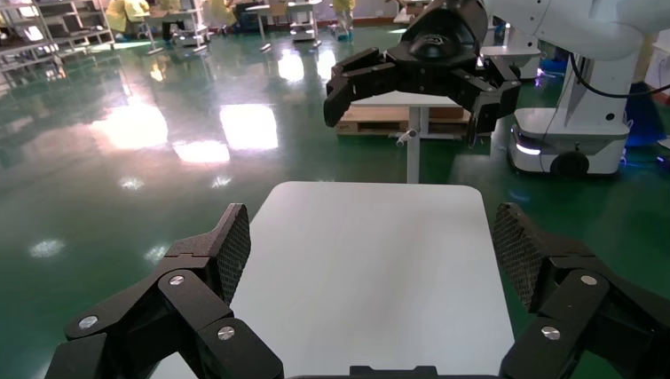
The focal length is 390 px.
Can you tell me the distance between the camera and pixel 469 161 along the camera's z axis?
223.0cm

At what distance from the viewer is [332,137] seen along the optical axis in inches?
111.81

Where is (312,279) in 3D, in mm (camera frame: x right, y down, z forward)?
(-42, 172, 741)

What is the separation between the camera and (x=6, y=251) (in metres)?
1.891

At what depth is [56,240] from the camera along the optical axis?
1.947 m

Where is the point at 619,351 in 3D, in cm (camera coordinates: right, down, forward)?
(7.4, 4.2, 9.8)

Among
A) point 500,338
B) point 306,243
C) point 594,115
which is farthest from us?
point 594,115

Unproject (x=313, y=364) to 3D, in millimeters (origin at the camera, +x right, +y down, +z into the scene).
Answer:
(-33, 272, 595)

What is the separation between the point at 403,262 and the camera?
2.558ft

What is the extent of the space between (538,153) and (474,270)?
149.0 centimetres

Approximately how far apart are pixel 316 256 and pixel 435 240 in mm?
261

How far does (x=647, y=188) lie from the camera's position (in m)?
1.916

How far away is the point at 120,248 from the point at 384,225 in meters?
1.554

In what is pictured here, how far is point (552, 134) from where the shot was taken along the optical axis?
1.906 metres

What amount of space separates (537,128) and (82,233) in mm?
2412

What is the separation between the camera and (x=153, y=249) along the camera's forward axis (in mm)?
1879

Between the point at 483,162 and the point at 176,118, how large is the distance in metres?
2.416

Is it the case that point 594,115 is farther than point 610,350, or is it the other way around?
point 594,115

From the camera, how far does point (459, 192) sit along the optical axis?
0.992m

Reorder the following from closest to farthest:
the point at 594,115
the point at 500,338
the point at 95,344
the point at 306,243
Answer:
the point at 95,344, the point at 500,338, the point at 306,243, the point at 594,115

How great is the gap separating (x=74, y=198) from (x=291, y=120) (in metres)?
1.567

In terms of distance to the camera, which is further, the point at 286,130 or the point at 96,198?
the point at 286,130

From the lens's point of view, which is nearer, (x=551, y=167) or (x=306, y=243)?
(x=306, y=243)
